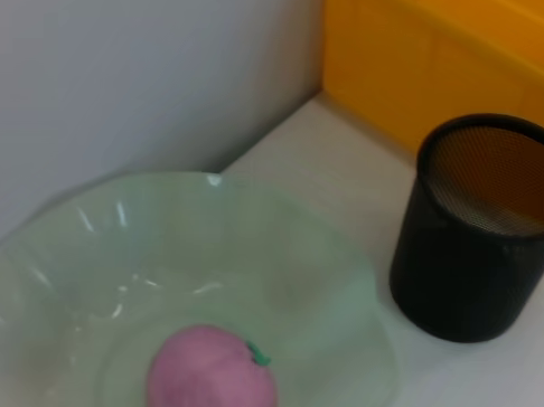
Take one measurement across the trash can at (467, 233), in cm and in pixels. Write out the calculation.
Physical size ≈ 12.7 cm
Opposite edges: (412, 321), (537, 126)
Size in the image = √((537 − 412)² + (321 − 126)²) = 232 px
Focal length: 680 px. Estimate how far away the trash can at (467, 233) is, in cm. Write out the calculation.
Distance = focal length × physical size ÷ size in the image = 680 × 12.7 ÷ 232 = 37.2 cm
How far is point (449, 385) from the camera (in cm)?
37.6
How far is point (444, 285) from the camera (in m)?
0.359
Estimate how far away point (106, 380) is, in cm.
37.3
